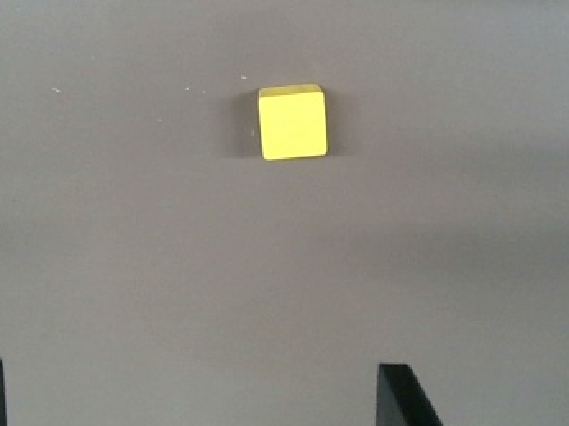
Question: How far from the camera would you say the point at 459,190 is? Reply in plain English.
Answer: Estimated at 541 millimetres.

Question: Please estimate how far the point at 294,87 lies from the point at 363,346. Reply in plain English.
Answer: Estimated: 246 millimetres.

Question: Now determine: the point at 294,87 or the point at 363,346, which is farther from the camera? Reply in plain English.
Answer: The point at 363,346 is farther.

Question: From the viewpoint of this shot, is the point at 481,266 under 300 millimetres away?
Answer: No

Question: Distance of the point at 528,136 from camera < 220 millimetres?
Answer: No

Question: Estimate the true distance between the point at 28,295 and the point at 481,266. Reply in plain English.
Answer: Roughly 400 millimetres.

